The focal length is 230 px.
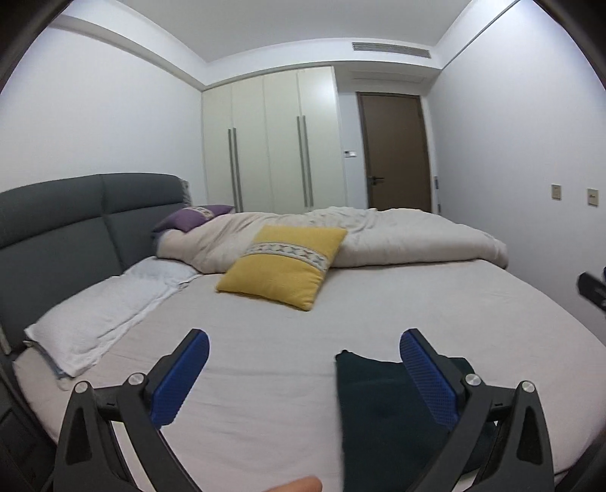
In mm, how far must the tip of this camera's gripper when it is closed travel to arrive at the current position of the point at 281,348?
422

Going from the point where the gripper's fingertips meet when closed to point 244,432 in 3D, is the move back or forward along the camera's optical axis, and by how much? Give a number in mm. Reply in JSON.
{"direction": "forward", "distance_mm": 156}

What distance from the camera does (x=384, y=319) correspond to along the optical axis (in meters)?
0.578

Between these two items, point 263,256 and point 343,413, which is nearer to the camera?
point 343,413

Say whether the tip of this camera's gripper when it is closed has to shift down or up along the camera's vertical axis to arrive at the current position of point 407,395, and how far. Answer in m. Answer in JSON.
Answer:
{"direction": "down", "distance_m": 0.176}

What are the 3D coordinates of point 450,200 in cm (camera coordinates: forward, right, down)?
(217.2, 165.4, -68.4)

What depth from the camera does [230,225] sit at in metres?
1.238

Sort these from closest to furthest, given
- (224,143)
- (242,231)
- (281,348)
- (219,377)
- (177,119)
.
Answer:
(219,377)
(281,348)
(242,231)
(177,119)
(224,143)

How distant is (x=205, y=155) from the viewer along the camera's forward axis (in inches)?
89.99

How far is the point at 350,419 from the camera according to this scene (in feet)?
0.902

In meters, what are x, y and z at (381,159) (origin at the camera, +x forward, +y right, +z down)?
(2.500, 0.948, -1.234)

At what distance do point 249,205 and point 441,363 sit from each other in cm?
252.1

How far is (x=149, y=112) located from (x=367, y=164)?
240.1cm

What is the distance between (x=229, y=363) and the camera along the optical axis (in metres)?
0.466

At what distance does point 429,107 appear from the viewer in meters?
2.112

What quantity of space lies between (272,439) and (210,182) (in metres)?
2.613

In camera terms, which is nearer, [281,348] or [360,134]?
[281,348]

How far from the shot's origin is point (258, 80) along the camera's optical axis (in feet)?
6.342

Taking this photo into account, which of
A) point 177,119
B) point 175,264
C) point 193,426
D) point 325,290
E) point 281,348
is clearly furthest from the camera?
point 177,119

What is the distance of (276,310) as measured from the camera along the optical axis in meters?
0.694

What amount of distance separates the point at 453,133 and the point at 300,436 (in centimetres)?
268.9

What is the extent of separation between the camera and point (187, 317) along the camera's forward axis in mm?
684

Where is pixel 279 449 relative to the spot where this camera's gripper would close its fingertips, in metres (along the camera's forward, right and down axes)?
(0.126, -0.036, 0.243)

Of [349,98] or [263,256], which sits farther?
[349,98]

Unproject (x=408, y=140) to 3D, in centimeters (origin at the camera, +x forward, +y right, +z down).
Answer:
(236.3, 129.7, -148.5)

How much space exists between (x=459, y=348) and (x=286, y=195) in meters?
2.197

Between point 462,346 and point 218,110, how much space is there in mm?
2863
